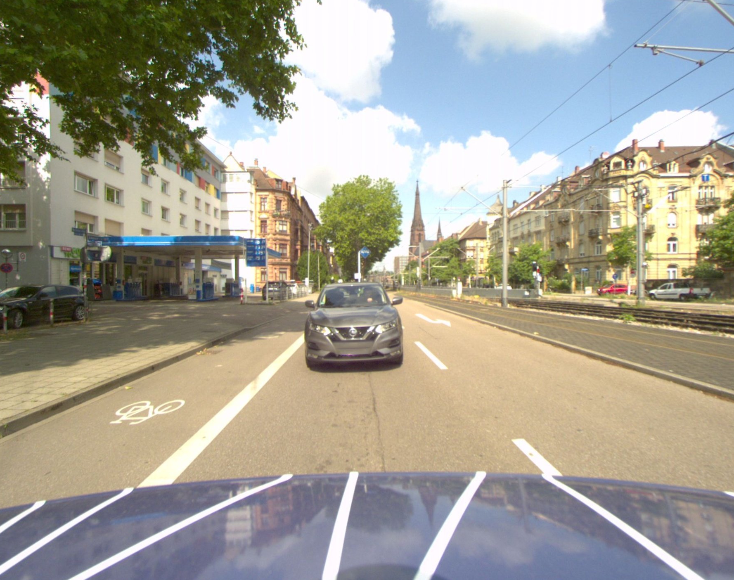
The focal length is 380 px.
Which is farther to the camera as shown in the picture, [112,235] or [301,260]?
[301,260]

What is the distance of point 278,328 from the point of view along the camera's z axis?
14510 millimetres

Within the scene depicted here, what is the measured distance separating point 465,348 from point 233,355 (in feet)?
18.8

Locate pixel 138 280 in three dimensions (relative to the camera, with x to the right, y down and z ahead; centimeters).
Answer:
(-1991, -83, 3177)

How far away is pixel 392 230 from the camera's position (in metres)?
63.0

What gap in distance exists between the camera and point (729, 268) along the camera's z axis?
30.8m

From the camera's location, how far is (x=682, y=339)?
382 inches

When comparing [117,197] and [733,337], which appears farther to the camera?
[117,197]

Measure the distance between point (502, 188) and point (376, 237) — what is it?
39.4m

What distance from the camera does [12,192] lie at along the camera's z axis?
22982 millimetres

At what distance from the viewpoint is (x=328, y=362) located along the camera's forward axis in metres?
6.11

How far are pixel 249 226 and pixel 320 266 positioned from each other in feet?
39.2

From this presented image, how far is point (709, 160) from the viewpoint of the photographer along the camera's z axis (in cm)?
5268

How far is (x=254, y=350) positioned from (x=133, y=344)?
10.8ft

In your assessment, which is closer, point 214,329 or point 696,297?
point 214,329

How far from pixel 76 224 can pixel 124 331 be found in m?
19.7

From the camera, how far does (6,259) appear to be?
76.4ft

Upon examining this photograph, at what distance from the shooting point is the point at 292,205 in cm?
6216

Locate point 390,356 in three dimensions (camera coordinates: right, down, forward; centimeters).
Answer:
(39, 116, 670)

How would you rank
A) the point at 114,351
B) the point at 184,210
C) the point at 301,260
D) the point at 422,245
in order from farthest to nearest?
the point at 301,260 > the point at 422,245 > the point at 184,210 > the point at 114,351

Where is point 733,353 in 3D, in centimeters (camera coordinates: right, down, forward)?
(750, 129, 803)

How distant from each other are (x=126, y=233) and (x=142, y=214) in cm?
327

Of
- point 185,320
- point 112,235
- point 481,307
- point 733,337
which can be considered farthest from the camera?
point 112,235
